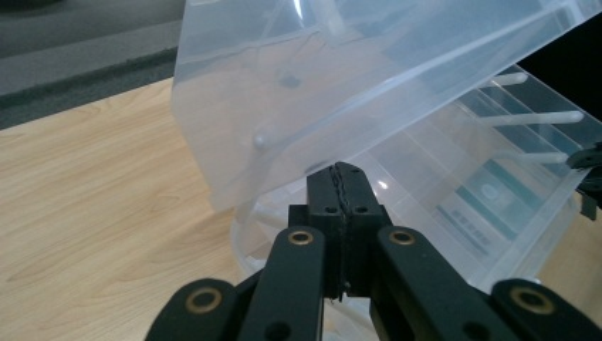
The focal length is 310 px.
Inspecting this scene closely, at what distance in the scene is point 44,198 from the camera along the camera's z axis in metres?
0.320

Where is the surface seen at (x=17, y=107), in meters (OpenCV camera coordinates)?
(-1.017, -0.226, 1.100)

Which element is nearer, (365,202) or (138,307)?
(365,202)

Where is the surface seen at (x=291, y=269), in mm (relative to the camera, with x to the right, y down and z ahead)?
(-2, 20, 63)

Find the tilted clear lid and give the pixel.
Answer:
(369,78)

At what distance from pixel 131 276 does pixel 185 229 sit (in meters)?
0.065

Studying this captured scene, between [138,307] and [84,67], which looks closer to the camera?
[138,307]

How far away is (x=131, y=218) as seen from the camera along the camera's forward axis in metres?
0.325

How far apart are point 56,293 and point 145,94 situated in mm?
267

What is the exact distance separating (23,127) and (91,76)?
1.076m

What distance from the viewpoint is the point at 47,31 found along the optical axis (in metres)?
1.352

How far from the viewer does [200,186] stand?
1.183 feet

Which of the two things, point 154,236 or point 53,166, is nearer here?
point 154,236

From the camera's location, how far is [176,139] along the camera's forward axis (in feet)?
1.294

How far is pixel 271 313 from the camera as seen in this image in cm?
5.2

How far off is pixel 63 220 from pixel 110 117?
14.8 centimetres

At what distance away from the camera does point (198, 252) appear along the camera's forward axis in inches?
12.46

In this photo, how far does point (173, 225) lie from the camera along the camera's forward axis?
32.8 centimetres
